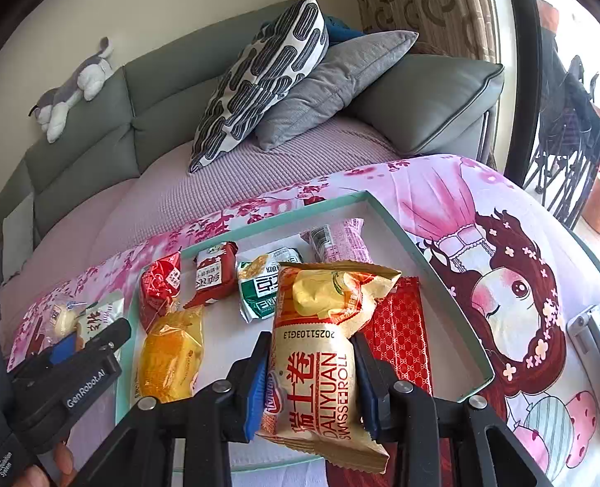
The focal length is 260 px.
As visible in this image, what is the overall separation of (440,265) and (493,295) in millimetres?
62

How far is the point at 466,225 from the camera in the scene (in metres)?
0.24

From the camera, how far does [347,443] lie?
6.8cm

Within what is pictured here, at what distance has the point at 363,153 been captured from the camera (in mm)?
429

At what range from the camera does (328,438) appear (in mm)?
70

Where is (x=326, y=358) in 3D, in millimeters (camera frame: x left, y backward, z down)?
(-9, -82, 40)

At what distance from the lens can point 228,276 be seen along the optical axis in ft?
0.76

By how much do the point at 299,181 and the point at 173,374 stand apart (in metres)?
0.32

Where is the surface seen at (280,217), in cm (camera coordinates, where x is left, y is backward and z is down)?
(2.1, -27.9, -2.9)

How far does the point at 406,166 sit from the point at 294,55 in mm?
266

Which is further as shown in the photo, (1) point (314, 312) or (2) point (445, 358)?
(2) point (445, 358)

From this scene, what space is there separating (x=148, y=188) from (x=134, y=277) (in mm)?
314

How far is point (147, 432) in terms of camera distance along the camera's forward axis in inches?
1.87

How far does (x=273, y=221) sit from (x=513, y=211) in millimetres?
303

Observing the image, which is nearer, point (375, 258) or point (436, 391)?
point (436, 391)

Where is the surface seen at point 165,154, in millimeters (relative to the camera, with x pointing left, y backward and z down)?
(481, -788, -332)

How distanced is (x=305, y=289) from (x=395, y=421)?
2.42 inches

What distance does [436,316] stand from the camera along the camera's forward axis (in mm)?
172

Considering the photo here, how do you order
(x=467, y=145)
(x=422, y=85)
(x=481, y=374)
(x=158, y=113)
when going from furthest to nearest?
(x=158, y=113) → (x=467, y=145) → (x=422, y=85) → (x=481, y=374)

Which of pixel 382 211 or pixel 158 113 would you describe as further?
pixel 158 113

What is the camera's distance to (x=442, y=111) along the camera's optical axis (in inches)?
14.01

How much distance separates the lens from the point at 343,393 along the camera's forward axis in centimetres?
7.5

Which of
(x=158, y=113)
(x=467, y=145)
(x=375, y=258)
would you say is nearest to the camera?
(x=375, y=258)
